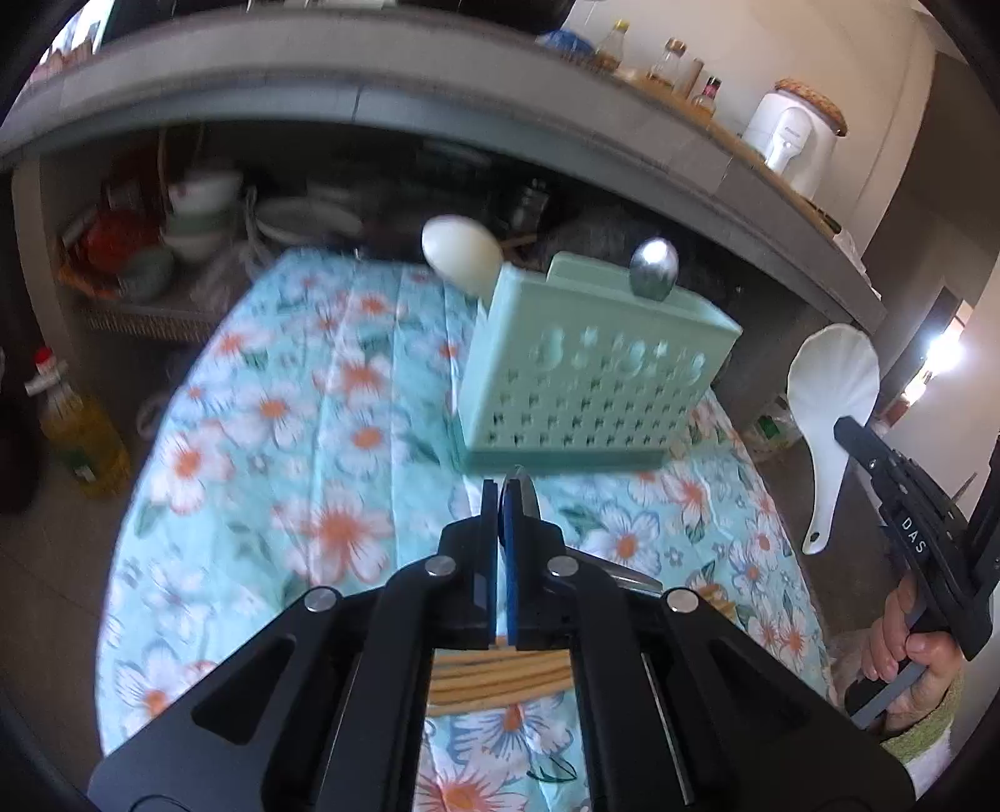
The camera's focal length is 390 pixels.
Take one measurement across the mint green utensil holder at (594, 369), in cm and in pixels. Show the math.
True size ≈ 15.8 cm
Edges: (572, 472), (623, 267)
Size in the image = √((623 - 572)² + (472 - 267)²) = 211 px
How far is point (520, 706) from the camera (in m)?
0.15
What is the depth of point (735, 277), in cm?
69.2
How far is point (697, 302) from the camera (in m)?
0.27
